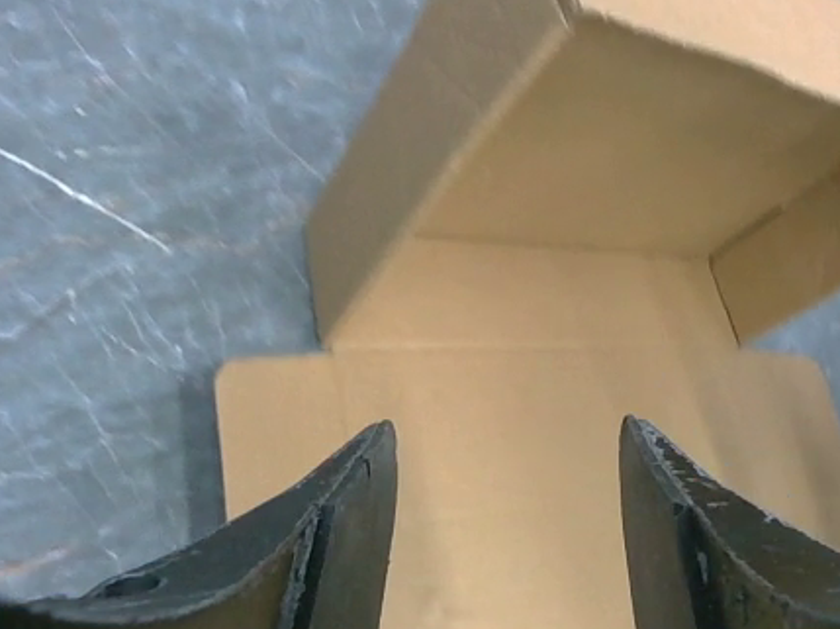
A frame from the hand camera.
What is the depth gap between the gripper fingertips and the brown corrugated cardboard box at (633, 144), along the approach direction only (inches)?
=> 7.8 in or so.
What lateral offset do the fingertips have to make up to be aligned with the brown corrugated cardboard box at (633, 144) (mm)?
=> Approximately 54 mm right.
